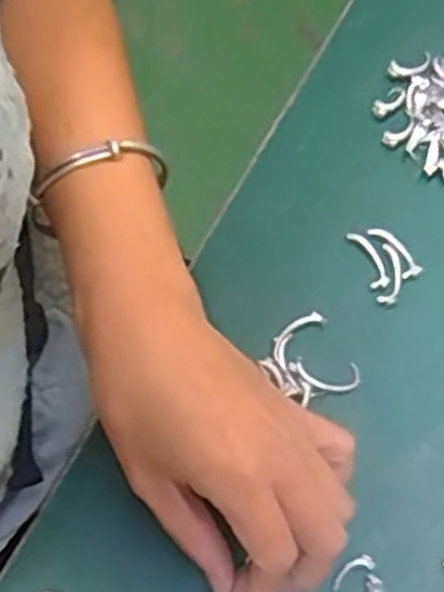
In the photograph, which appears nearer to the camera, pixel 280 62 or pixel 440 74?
pixel 440 74

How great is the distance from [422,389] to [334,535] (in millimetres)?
91

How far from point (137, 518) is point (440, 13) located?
0.953ft

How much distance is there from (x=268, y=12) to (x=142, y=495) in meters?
1.169

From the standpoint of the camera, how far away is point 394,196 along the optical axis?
0.406 meters

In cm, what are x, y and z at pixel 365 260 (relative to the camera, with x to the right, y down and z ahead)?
(6.6, -1.6, 39.2)

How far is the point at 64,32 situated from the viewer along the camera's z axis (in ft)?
1.245

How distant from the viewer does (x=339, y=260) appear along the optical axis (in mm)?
393

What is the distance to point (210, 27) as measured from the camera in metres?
1.402

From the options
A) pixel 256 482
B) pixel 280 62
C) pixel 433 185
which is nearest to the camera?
pixel 256 482

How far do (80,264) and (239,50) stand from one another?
3.614 ft

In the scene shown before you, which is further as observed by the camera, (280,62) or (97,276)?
(280,62)

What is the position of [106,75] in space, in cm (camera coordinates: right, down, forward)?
(-5.1, -9.6, 38.2)

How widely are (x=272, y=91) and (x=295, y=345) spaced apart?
1.023 metres

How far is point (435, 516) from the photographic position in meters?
0.349

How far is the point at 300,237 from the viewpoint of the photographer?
15.66 inches

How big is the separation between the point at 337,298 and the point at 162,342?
0.345 feet

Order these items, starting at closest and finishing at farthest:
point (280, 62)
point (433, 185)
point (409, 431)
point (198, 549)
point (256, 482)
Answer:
point (256, 482), point (198, 549), point (409, 431), point (433, 185), point (280, 62)

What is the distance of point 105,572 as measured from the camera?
344mm

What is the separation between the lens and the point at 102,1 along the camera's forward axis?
15.62 inches

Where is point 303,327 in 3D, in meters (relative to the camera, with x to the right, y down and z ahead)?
(0.036, 0.014, 0.381)

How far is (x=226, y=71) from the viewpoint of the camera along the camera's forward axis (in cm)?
137.8

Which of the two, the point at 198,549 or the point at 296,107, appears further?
the point at 296,107
